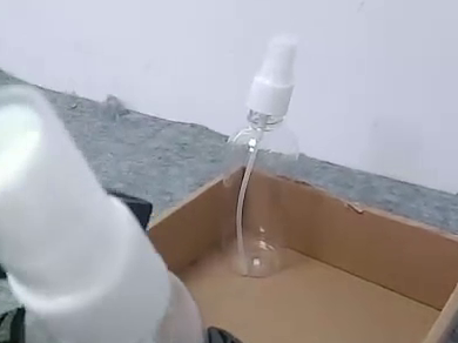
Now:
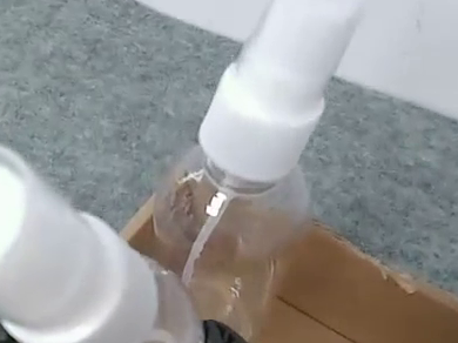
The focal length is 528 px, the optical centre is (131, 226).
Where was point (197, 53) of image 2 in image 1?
hidden
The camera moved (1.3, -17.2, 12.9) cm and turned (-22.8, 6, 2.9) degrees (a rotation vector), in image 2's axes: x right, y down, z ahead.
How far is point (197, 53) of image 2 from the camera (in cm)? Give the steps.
Same point in image 1: hidden, so can't triangulate
Estimated depth ≈ 34.2 cm
